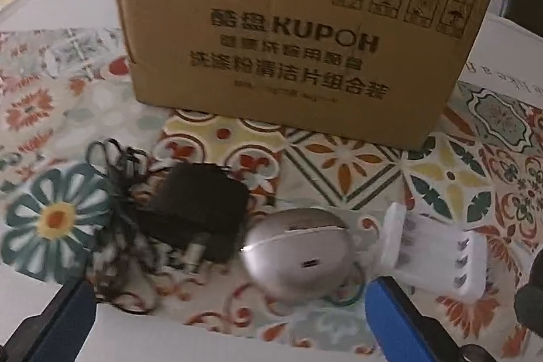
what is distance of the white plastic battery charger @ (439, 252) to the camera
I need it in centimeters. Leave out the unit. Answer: 19.2
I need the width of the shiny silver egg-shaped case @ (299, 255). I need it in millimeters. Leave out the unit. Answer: 61
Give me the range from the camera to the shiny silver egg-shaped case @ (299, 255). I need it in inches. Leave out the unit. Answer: 6.9
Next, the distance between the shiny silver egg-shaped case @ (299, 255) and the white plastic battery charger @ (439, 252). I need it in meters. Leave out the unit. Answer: 0.097
